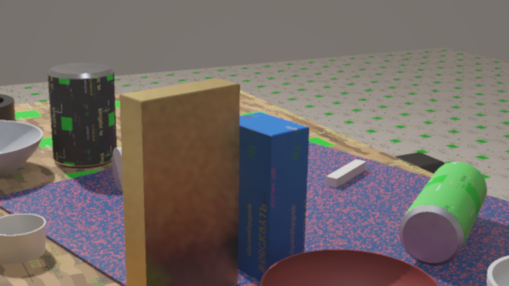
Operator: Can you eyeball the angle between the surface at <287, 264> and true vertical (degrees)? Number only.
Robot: 11
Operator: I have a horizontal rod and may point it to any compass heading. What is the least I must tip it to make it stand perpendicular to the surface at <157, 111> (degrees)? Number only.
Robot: 0
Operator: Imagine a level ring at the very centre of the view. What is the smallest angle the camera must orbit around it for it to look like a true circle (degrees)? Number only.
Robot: 73
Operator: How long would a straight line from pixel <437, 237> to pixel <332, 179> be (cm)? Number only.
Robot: 20.2
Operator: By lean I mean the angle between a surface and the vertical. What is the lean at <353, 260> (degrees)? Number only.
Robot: 20
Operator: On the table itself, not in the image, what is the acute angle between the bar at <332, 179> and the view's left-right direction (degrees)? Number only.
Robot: 57
